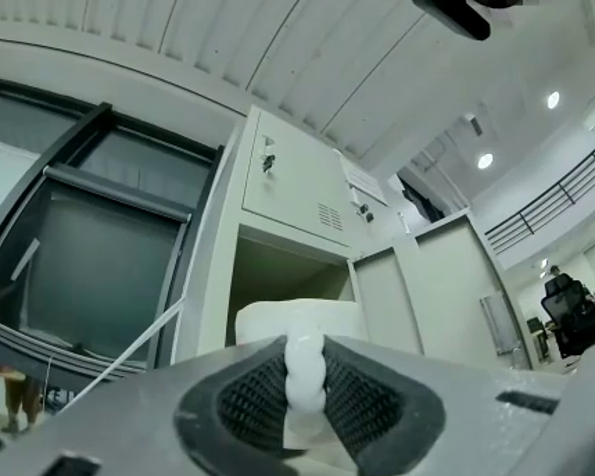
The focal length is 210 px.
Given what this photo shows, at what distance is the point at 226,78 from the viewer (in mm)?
1330

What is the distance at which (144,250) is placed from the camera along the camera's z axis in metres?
0.91

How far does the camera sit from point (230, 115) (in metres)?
1.30

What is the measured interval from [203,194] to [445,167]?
18.777 feet

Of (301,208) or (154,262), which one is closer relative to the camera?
(301,208)

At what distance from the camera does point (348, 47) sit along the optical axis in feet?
3.90

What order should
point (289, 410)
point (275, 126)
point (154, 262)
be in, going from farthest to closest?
1. point (154, 262)
2. point (275, 126)
3. point (289, 410)

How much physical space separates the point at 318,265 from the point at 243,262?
163mm

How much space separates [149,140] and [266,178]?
4.907 feet

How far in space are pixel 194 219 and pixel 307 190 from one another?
79.0 cm

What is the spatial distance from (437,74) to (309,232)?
1.96m

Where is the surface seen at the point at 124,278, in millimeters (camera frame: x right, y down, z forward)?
(-806, 191, 803)

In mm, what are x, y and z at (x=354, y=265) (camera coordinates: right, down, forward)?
(122, 60, 438)

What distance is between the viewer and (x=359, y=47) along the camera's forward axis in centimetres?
118.5

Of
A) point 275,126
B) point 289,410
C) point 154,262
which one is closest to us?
point 289,410

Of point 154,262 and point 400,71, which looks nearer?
point 154,262

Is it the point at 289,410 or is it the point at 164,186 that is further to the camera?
the point at 164,186

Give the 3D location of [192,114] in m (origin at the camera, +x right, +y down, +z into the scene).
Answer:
(-0.738, -0.865, 1.245)

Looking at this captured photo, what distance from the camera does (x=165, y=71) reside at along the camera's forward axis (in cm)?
107.4

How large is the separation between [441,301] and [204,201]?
1180 millimetres

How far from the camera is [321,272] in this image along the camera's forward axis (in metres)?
0.54

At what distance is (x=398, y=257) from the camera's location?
1.221ft

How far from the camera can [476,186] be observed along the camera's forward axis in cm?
503.3
